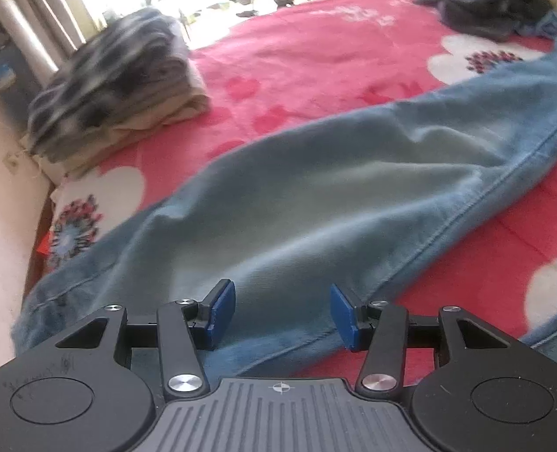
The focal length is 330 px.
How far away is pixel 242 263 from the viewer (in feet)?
0.760

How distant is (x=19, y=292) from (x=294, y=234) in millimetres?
1169

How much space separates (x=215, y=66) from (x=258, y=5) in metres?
1.965

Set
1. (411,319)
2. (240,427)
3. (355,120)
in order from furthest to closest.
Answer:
1. (355,120)
2. (411,319)
3. (240,427)

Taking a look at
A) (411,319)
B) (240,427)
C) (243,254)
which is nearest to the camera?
(240,427)

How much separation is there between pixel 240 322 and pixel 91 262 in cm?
16.1

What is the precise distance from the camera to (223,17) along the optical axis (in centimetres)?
206.7

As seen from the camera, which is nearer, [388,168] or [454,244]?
[454,244]

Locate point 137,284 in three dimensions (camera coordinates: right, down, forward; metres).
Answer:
(-0.110, 0.046, 0.238)

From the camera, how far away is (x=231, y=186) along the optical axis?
0.889 feet

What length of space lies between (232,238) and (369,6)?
1.848 ft

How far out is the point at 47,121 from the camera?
0.334 metres

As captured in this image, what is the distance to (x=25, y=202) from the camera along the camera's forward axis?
106.3 cm

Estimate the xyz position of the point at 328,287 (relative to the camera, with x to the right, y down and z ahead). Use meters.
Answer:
(0.031, 0.039, 0.203)

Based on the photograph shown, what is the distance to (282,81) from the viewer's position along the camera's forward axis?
410mm

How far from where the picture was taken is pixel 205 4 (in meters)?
2.036

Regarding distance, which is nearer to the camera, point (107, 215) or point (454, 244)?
point (454, 244)

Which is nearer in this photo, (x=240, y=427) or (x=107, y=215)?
(x=240, y=427)

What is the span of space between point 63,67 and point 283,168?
1.474ft

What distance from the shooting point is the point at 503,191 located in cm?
20.3

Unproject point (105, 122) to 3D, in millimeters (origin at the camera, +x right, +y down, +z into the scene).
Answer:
(-216, -127, 355)

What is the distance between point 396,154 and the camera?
0.261m

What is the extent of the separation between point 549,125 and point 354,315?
29.5cm
